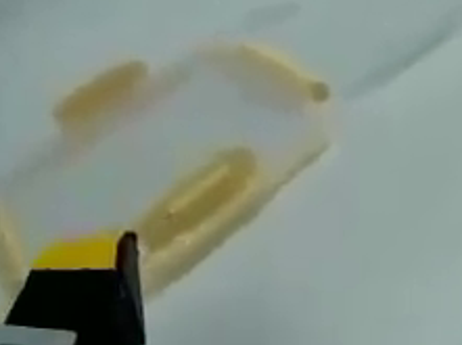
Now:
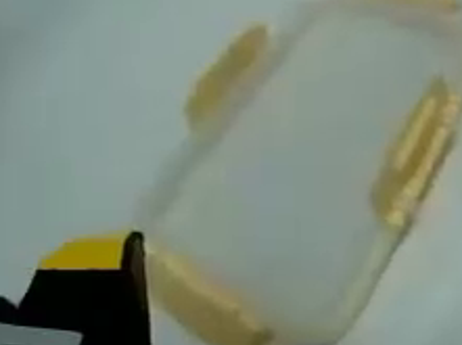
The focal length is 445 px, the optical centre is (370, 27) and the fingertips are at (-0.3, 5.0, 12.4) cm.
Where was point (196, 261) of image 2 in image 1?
[23, 237]
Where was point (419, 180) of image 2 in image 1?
[200, 231]
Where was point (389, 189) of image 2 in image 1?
[165, 229]
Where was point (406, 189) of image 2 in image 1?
[181, 235]
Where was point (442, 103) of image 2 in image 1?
[243, 171]
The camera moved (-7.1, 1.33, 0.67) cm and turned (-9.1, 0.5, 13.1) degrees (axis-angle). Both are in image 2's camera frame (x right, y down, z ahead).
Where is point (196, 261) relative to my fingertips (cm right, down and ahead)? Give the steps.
Match in image 1: (23, 237)
Lens distortion: too large to triangulate
Estimated depth ≈ 16.1 cm
Right of the camera ≈ -7.5 cm
Down from the camera ≈ 10.0 cm
Offset = (right, down, depth) - fingertips = (-7.5, 10.0, 16.1) - (-0.3, 5.0, 12.4) = (-7.2, 5.0, 3.7) cm
Between the fingers? no
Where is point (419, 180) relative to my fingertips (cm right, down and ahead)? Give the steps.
Match in image 1: (200, 231)
Lens distortion: too large to triangulate
Estimated depth ≈ 15.9 cm
Right of the camera ≈ 1.8 cm
Down from the camera ≈ 5.7 cm
Offset = (right, down, depth) - fingertips = (1.8, 5.7, 15.9) - (-0.3, 5.0, 12.4) = (2.1, 0.7, 3.5) cm
Between the fingers? no
